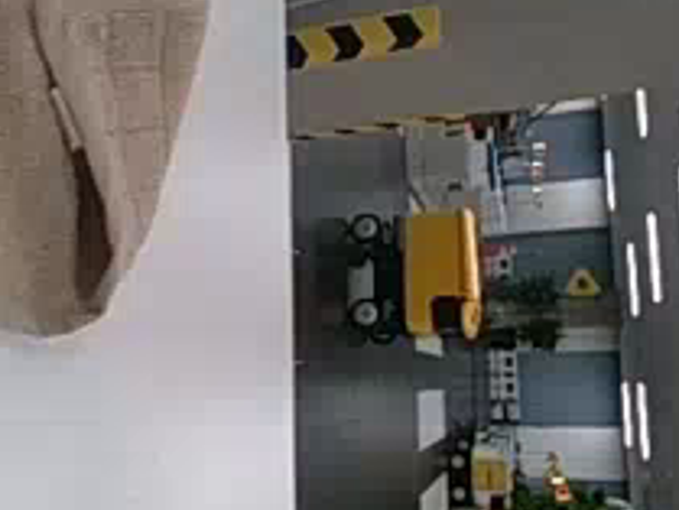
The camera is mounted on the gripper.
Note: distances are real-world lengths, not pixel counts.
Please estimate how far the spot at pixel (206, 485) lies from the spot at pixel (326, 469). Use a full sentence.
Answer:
The real-world distance between the spot at pixel (206, 485) and the spot at pixel (326, 469) is approximately 3399 mm.
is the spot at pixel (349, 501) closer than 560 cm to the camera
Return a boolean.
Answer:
true
